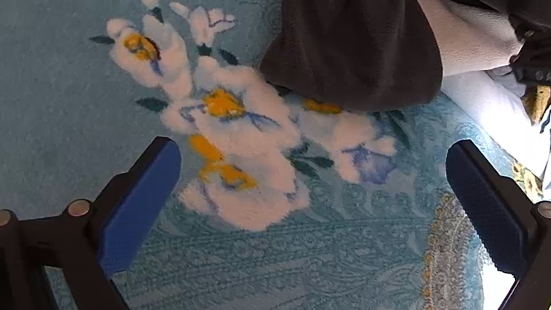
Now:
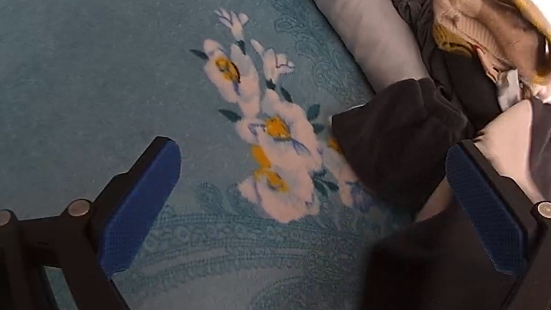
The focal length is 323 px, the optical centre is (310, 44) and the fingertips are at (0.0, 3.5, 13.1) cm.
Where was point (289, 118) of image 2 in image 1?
[238, 86]
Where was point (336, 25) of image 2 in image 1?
out of view
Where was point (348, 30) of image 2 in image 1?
out of view
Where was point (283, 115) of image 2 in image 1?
[228, 85]
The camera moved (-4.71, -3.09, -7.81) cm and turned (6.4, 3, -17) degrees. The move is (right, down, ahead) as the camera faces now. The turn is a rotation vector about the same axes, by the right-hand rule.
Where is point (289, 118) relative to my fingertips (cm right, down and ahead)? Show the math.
Same point in image 1: (238, 86)
Lens distortion: small
Without the rotation = (238, 86) rotated by (-6.4, -3, 17) degrees = (204, 97)
Shift in x = 204 - 289 = -85 px
Pixels from centre = 204 - 310 = -106 px
Depth = (focal length × move right - pixels from centre × move ahead) / shift = (323 × (-4.71) - (-106) × (-7.81)) / (-85) = (-1521.33 - 827.86) / (-85) = -2349.19 / (-85) = 27.6 cm
Right of the camera = (x - centre x) × depth / focal length = (289 - 310) × 27.6 / 323 = -1.8 cm
Down from the camera = (y - centre y) × depth / focal length = (118 - 44) × 27.6 / 323 = 6.3 cm
From the fingertips = (right, down, depth) - fingertips = (-1.8, 6.3, 27.6) - (0.0, 3.5, 13.1) = (-1.8, 2.8, 14.5) cm
Would the fingertips close on that exact spot? no
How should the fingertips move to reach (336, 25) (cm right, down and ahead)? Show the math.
Same point in image 1: out of view, so can't triangulate
Depth by eye ≈ 35.9 cm
Right of the camera = (x - centre x) × depth / focal length = (336 - 310) × 35.9 / 323 = 2.9 cm
Down from the camera = (y - centre y) × depth / focal length = (25 - 44) × 35.9 / 323 = -2.1 cm
From the fingertips = (right, down, depth) - fingertips = (2.9, -2.1, 35.9) - (0.0, 3.5, 13.1) = (2.9, -5.6, 22.8) cm
Would the fingertips close on that exact spot? no
